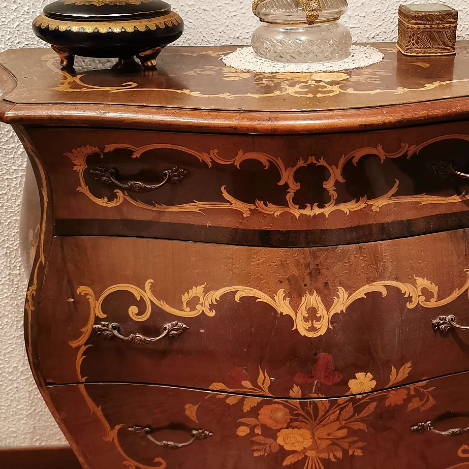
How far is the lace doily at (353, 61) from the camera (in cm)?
102.0
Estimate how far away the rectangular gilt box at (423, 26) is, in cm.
104.6
